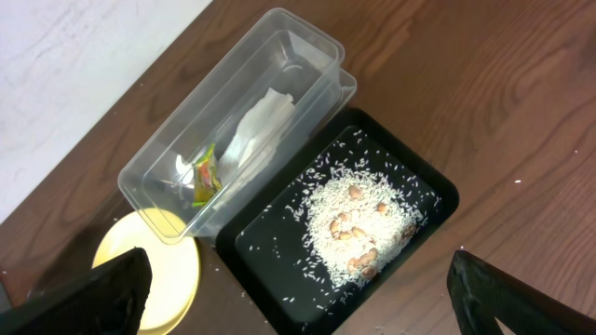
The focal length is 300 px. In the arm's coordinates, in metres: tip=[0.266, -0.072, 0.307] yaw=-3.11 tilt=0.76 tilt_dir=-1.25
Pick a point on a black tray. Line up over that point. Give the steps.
Black tray: pixel (262, 249)
Spot straight below the gripper: (362, 263)
Gap right in the picture: about -0.136 m
Gap up in the picture: about 0.017 m
Picture right, in the arm's axes = (cos(yaw), sin(yaw)) = (cos(-3.11), sin(-3.11)) = (-1.000, -0.032)
Picture up, in the arm's axes = (-sin(yaw), cos(yaw)) = (0.032, -1.000)
Move = gap right * picture right + gap up * picture up = -0.136 * (-1.000, -0.032) + 0.017 * (0.032, -1.000) = (0.137, -0.013) m
Target = tip + move = (0.266, -0.072) + (0.137, -0.013) = (0.403, -0.085) m
Length of the move = sqrt(0.137^2 + (-0.013)^2) = 0.138 m
Lined up already (within 0.02 m)? 0.138 >= 0.02, so no
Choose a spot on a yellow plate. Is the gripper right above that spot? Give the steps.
Yellow plate: pixel (174, 261)
Spot straight below the gripper: (362, 263)
Gap right in the picture: about -0.271 m
Gap up in the picture: about 0.002 m
Picture right, in the arm's axes = (cos(yaw), sin(yaw)) = (cos(-3.11), sin(-3.11)) = (-1.000, -0.032)
Picture up, in the arm's axes = (-sin(yaw), cos(yaw)) = (0.032, -1.000)
Move = gap right * picture right + gap up * picture up = -0.271 * (-1.000, -0.032) + 0.002 * (0.032, -1.000) = (0.271, 0.007) m
Target = tip + move = (0.266, -0.072) + (0.271, 0.007) = (0.537, -0.065) m
Length of the move = sqrt(0.271^2 + 0.007^2) = 0.271 m
Lined up (within 0.02 m)? 0.271 >= 0.02, so no
